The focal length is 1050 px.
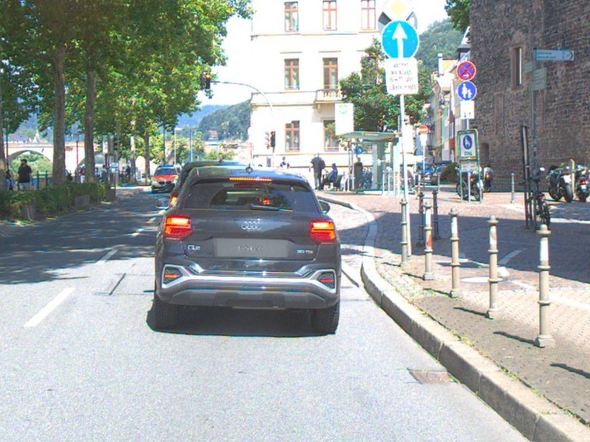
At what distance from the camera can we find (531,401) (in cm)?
667

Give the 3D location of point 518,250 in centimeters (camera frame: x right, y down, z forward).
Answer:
(343, 42, 1640)

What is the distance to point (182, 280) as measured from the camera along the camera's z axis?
9.47 m

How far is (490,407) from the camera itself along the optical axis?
7.22 m

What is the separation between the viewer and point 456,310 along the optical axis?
33.6 ft

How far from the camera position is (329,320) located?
993 cm

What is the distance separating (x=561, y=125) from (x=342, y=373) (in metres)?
42.5

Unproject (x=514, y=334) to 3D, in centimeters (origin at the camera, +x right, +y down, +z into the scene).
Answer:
(181, 89, 884)

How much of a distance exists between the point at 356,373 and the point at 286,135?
65999mm

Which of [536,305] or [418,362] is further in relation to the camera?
[536,305]

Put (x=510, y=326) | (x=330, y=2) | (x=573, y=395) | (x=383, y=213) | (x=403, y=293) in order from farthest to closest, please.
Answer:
1. (x=330, y=2)
2. (x=383, y=213)
3. (x=403, y=293)
4. (x=510, y=326)
5. (x=573, y=395)

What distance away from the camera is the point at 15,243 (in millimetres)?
22009

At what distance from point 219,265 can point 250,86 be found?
165 ft

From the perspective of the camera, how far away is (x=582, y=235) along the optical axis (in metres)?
19.9

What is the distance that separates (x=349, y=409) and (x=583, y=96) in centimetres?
4198

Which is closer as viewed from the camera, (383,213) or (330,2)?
(383,213)

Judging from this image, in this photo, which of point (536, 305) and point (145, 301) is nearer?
point (536, 305)

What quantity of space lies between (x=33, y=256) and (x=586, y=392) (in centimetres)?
1333

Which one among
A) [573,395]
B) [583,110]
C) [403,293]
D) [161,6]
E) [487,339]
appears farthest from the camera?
[583,110]

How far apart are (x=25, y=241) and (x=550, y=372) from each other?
682 inches

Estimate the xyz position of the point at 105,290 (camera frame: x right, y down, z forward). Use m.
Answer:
(-2.31, 0.81, 12.75)

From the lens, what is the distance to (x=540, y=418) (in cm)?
629

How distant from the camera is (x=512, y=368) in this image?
7523 mm
